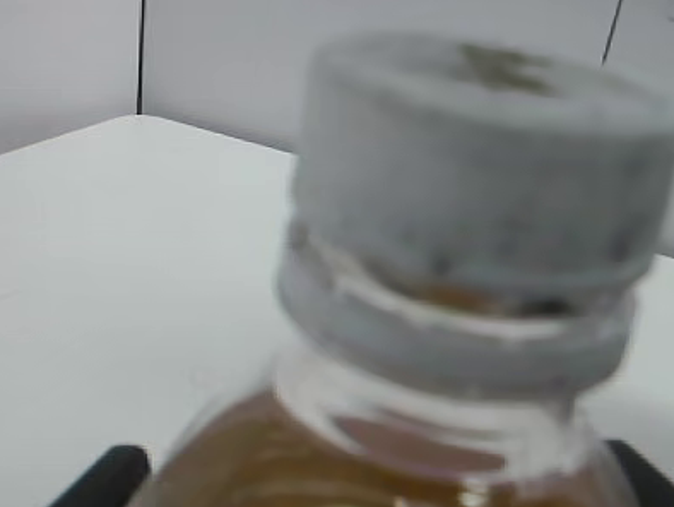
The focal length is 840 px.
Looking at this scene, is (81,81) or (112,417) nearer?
(112,417)

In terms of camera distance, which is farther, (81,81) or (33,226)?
(81,81)

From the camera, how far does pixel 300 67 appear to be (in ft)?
2.244

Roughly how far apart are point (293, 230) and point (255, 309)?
10.5 centimetres

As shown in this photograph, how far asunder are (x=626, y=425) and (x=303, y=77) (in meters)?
0.394

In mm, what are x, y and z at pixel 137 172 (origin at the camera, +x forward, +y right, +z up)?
(606, -143, 58)

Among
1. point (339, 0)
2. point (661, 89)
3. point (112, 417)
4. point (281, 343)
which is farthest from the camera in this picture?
point (339, 0)

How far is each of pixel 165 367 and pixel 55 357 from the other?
1.95 inches

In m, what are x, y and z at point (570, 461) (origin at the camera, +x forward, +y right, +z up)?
(0.365, 0.101, -0.090)

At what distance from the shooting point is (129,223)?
20.88 inches

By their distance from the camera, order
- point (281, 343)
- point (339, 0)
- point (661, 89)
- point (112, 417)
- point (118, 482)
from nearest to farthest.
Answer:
point (118, 482) < point (112, 417) < point (281, 343) < point (661, 89) < point (339, 0)

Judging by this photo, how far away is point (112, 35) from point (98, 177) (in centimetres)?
17.7

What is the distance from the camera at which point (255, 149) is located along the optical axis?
2.250 ft

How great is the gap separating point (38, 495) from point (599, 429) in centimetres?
25.0

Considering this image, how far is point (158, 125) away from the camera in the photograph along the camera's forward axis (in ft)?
2.309

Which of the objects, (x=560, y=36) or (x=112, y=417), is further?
(x=560, y=36)

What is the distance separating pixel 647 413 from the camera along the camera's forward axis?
0.417 m

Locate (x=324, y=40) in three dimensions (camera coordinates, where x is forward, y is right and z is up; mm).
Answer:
(663, -10, 167)

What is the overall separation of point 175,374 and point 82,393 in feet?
0.138

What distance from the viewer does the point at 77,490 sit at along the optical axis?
0.339ft

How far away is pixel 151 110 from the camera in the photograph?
0.754 m

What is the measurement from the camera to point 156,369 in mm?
394

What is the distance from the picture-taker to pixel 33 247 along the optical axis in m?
0.485
